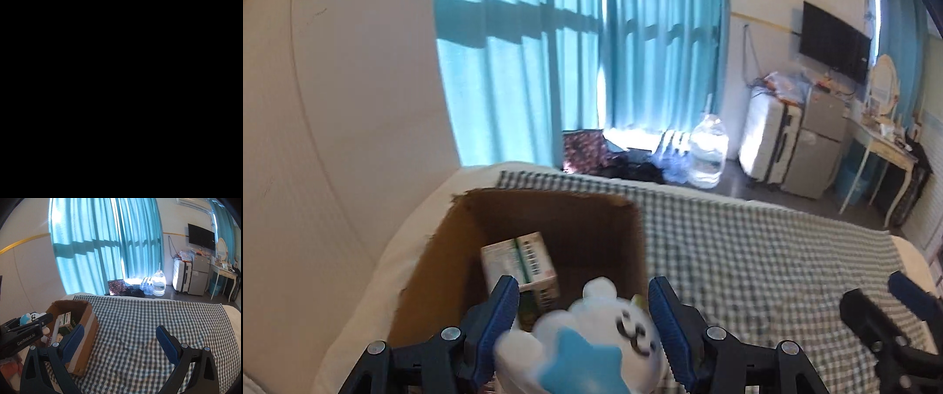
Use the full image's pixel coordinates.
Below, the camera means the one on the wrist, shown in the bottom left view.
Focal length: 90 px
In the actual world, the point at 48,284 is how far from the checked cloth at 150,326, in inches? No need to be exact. approximately 27 inches
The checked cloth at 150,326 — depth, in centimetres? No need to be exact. approximately 38 centimetres
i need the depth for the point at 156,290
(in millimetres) approximately 1496 millimetres
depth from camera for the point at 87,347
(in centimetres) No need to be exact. approximately 28 centimetres
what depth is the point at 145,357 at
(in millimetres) approximately 272 millimetres
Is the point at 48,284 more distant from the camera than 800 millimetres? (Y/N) N
